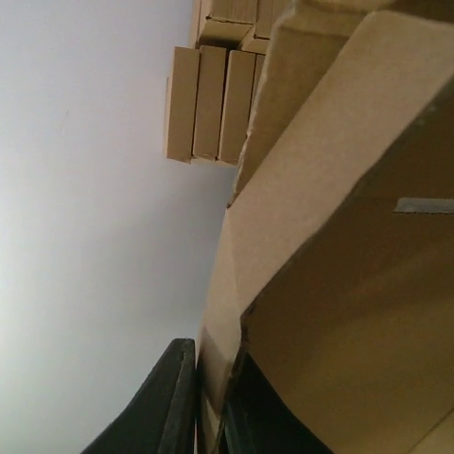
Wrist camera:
planar TCP move to the box @ (364, 305) (cm): right: 4.7, up: 0.4
forward TCP travel left to the box @ (364, 305) (cm): 1.8
